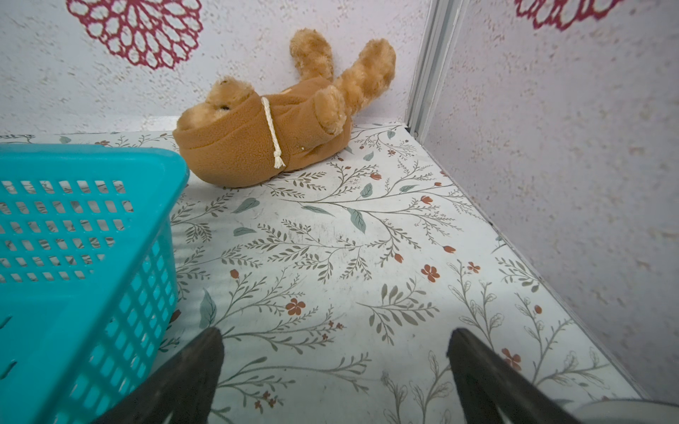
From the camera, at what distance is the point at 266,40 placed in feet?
1.278

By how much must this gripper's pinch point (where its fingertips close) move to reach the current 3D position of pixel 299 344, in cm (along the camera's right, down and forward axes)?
(-2.8, 4.2, 7.7)

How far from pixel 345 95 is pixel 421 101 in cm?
17.9

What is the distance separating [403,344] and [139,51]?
0.513m

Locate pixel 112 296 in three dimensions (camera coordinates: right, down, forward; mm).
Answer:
(-96, 35, 102)

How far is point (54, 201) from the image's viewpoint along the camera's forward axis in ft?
0.600

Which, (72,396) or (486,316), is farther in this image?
(486,316)

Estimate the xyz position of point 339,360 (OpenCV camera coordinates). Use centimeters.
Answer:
(0.2, 10.0, 16.8)

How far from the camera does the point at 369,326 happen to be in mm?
186

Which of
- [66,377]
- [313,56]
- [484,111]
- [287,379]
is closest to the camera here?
[66,377]

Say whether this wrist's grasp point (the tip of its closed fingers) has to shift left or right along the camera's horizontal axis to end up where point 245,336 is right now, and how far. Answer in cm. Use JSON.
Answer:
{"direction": "left", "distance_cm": 6.7}

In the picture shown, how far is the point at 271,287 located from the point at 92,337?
0.392 feet

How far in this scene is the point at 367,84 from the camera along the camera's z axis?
0.363 meters

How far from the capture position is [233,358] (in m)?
0.164

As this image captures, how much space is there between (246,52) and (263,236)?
12.46 inches

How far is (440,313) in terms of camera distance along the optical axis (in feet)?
0.650

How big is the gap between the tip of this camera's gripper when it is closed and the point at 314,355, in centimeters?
8.8

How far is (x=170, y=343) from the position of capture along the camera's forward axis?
16.9cm

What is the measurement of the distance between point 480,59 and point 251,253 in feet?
1.231

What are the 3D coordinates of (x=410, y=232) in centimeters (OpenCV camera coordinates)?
(8.2, 2.5, 26.3)

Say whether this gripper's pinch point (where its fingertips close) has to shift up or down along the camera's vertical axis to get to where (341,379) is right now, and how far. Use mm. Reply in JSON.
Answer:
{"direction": "down", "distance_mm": 57}

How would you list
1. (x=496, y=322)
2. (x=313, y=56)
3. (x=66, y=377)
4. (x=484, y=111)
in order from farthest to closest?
(x=313, y=56)
(x=484, y=111)
(x=496, y=322)
(x=66, y=377)

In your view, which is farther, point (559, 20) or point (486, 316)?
point (559, 20)

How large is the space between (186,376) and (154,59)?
1.545 feet

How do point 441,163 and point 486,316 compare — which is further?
point 441,163

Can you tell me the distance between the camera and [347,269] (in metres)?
0.222

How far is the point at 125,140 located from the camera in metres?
0.379
